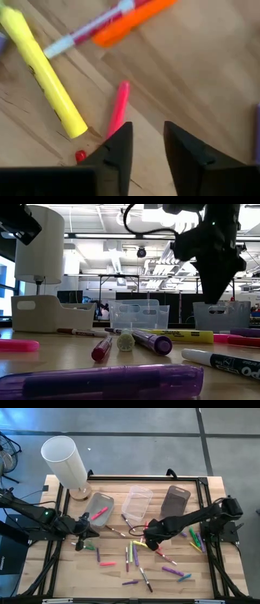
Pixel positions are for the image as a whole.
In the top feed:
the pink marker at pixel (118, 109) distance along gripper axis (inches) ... 2.3
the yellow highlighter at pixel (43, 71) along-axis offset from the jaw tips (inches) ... 2.1
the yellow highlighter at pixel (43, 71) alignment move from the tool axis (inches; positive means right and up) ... -3.4, 1.0
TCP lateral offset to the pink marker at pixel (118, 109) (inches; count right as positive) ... -0.9
